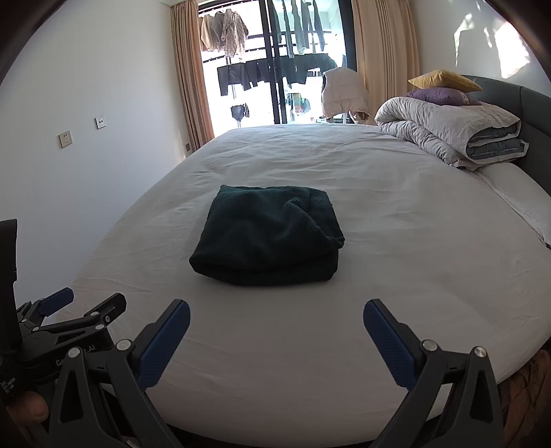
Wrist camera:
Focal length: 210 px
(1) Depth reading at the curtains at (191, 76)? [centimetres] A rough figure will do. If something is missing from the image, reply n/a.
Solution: 173
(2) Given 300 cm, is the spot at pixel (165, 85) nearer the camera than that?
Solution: Yes.
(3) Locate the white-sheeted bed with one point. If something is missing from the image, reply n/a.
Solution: (396, 275)
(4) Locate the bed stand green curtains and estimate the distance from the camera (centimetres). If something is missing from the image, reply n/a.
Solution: n/a
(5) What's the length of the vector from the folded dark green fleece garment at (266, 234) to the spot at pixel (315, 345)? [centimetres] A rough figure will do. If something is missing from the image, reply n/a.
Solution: 21
